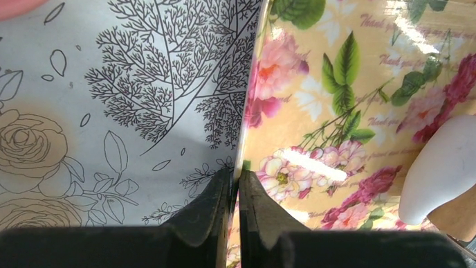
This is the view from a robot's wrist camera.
Would you say the wooden handle or the smooth white dough is closer to the gripper's fingertips? Answer in JSON. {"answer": "smooth white dough"}
So in this frame, is the floral tray at (393, 50) off to the left or the right of the gripper? Answer in JSON. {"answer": "right"}
To reach the smooth white dough, which vertical direction in the picture must the floral tray at (393, 50) travel? Answer in JSON. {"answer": "down"}
